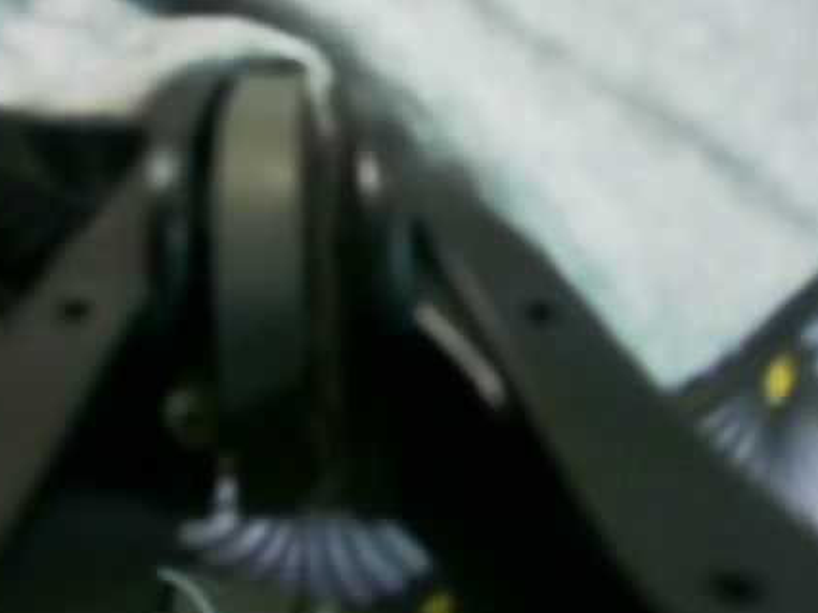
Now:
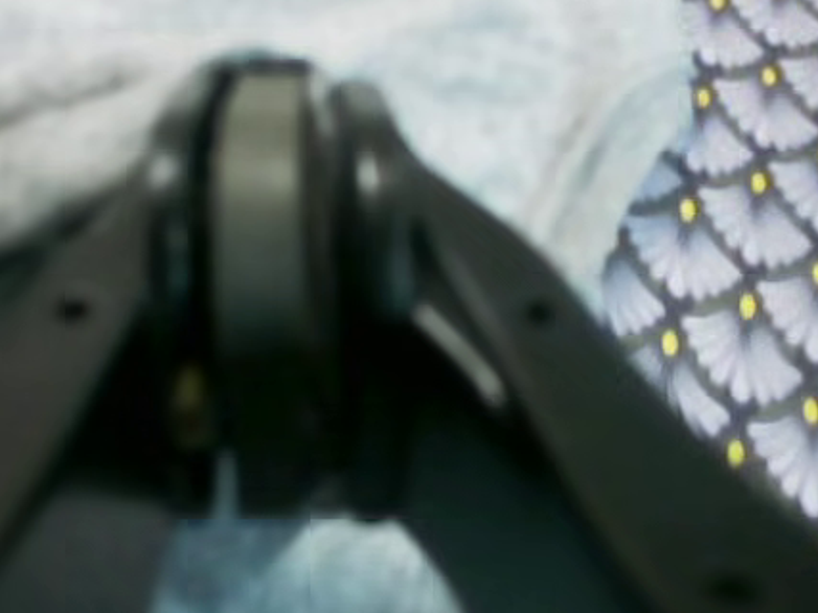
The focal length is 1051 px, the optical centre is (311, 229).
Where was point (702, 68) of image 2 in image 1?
out of view
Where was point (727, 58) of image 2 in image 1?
out of view
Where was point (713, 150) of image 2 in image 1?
out of view
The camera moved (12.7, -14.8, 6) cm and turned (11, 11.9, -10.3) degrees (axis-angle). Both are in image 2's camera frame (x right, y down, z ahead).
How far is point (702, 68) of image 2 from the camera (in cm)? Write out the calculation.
In image 1: out of view, so can't triangulate
Estimated depth ≈ 29.0 cm
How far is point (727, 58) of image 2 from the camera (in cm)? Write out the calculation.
In image 1: out of view, so can't triangulate
Estimated depth ≈ 29.4 cm
